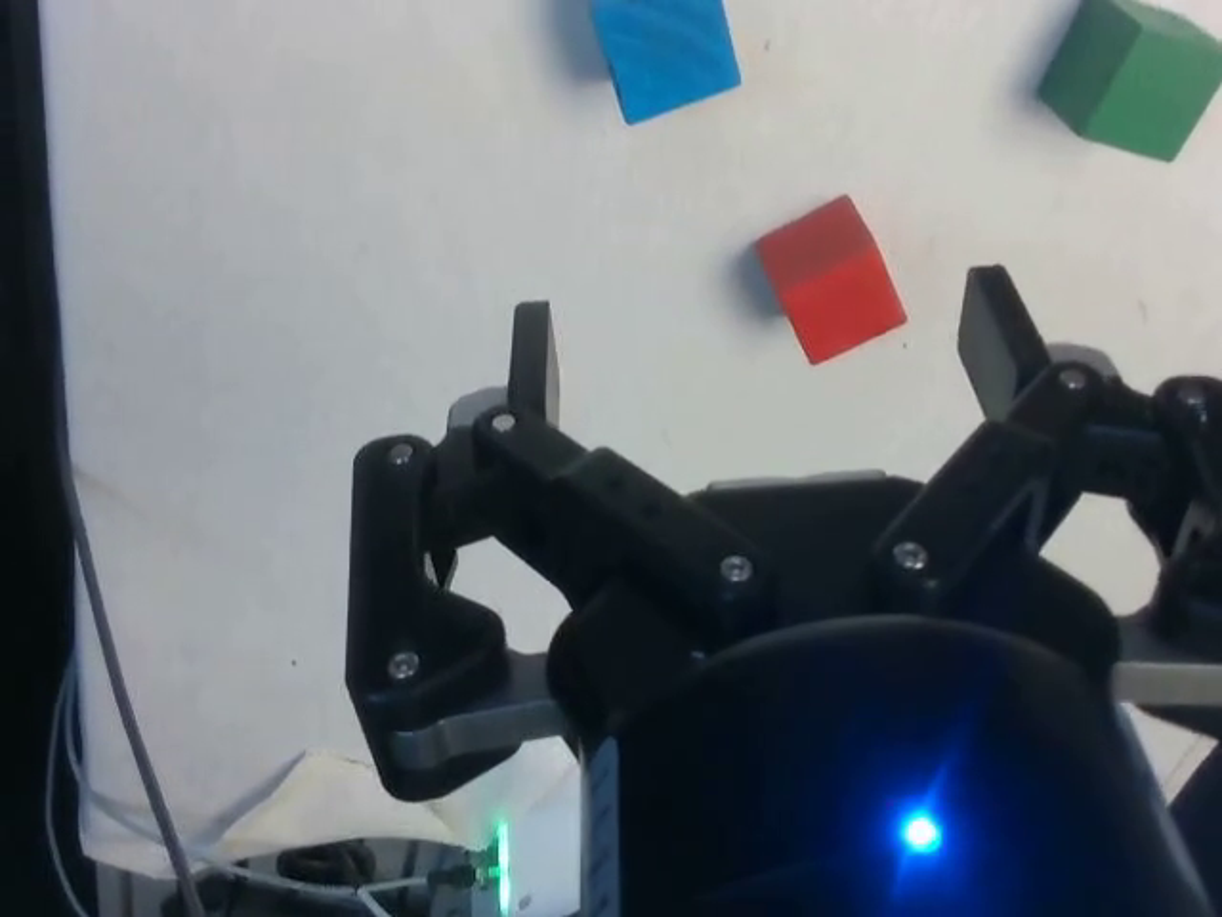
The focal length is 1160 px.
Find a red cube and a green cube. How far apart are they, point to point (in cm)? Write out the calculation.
Red cube: at (831, 281), depth ≈ 52.9 cm
Green cube: at (1131, 73), depth ≈ 48.3 cm
Gap across the image ≈ 13.8 cm
Depth gap = 52.9 - 48.3 = 4.6 cm
Distance = sqrt(gap across the image^2 + depth gap^2) = sqrt(13.8^2 + 4.6^2) = 14.5 cm
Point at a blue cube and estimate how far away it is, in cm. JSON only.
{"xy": [663, 50], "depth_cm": 45.1}
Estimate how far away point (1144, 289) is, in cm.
60.9
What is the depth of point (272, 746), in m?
0.775
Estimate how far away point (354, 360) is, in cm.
59.0
